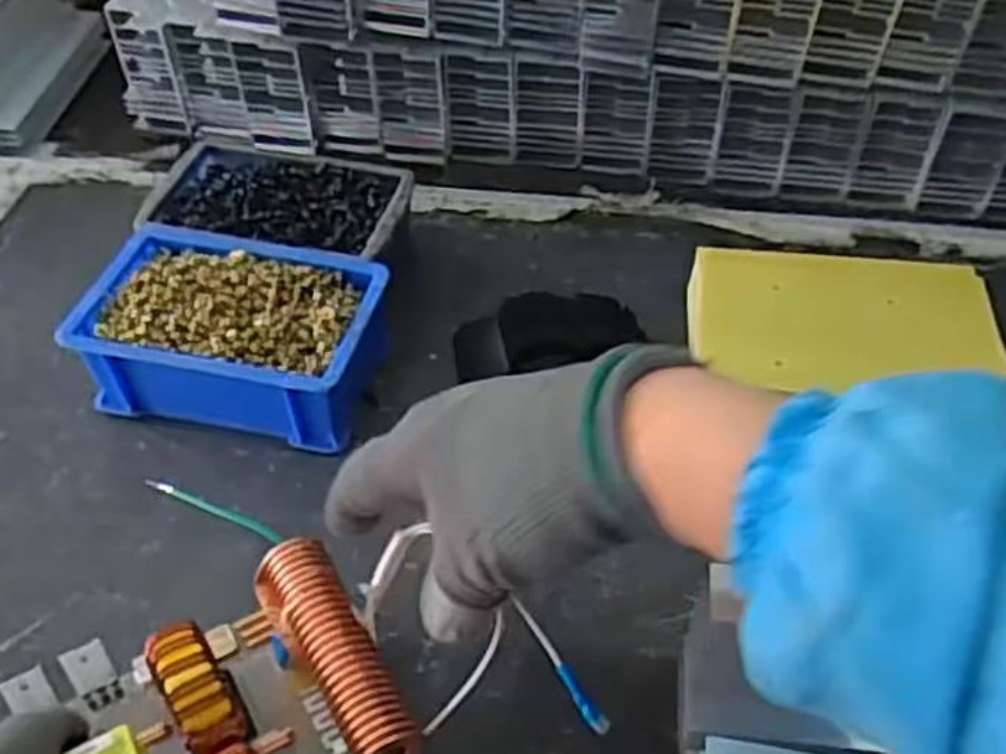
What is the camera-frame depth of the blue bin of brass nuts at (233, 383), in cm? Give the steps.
Opposite edges: (69, 312), (375, 369)
True size parallel to the image plane ≈ 17.2 cm
Size in the image = √((375 − 69)² + (369 − 312)²) = 311 px
Focal length ≈ 930 px
Distance from the camera = focal length × true size ÷ size in the image = 930 × 17.2 ÷ 311 = 51.4 cm
